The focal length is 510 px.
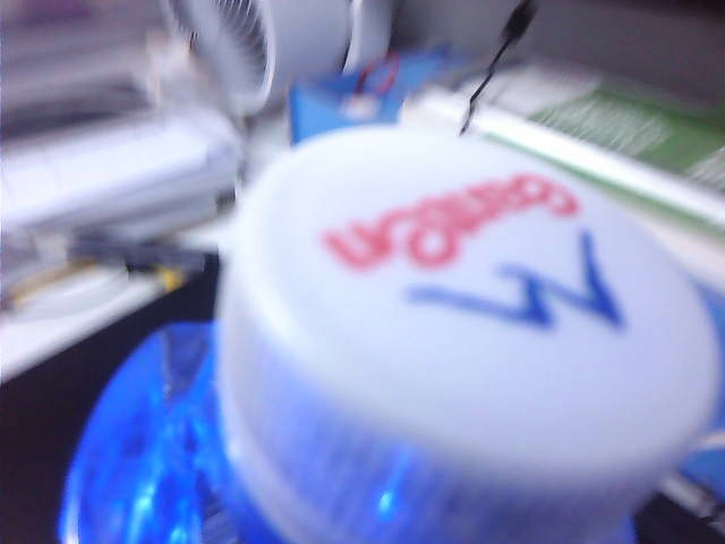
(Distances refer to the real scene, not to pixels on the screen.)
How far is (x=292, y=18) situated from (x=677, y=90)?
33.5 centimetres

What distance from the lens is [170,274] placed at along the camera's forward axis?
39.8 cm

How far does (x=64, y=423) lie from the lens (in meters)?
0.282

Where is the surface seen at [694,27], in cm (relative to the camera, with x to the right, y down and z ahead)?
(23.0, -17.1, 36.3)

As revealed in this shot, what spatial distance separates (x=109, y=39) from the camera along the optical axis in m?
0.626

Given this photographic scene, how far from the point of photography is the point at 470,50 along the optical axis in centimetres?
49.5

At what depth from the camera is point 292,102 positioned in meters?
0.432

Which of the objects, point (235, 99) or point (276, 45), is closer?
point (276, 45)

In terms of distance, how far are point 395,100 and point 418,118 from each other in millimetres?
61

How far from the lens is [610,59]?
419 mm

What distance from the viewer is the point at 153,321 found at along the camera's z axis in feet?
1.108

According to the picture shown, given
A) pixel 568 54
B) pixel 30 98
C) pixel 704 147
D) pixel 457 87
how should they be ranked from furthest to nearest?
1. pixel 30 98
2. pixel 568 54
3. pixel 457 87
4. pixel 704 147

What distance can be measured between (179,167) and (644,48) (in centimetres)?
42.1

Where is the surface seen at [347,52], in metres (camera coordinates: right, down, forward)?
(-0.023, -0.229, 0.543)

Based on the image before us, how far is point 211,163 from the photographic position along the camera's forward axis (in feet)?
1.749

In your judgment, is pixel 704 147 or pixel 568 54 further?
pixel 568 54

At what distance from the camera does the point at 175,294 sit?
0.355 meters

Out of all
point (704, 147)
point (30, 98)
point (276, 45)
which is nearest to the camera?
point (704, 147)

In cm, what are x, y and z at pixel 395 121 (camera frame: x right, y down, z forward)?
(1.9, -10.6, 36.9)

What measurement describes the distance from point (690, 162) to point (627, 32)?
157 millimetres

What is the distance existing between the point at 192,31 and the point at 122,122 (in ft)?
0.419

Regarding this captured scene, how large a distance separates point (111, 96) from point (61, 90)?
5.9 cm

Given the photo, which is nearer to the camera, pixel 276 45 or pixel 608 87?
pixel 608 87
